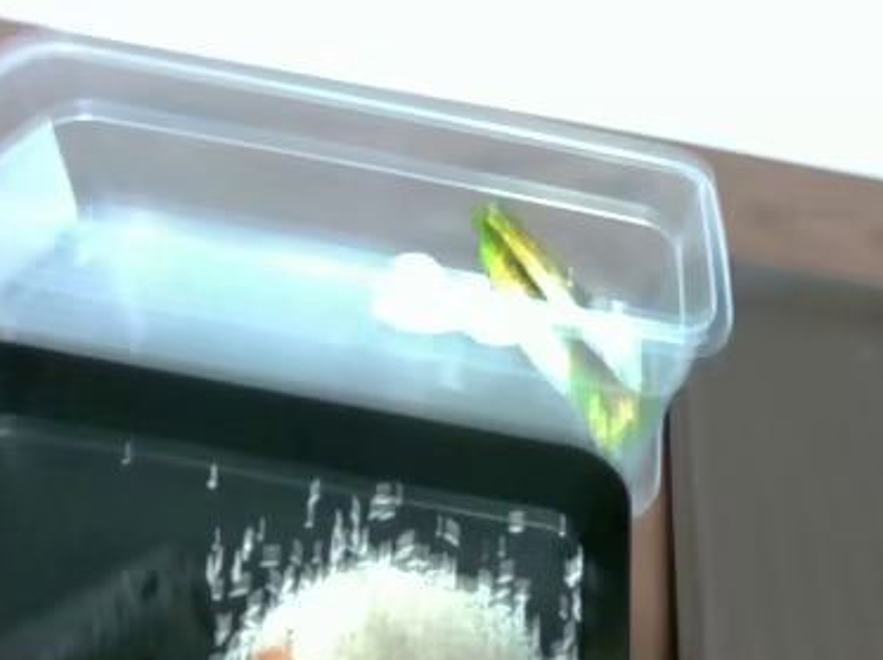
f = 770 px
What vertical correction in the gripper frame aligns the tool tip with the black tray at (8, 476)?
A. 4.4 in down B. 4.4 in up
A

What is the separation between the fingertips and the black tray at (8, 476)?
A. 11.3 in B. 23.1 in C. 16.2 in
A

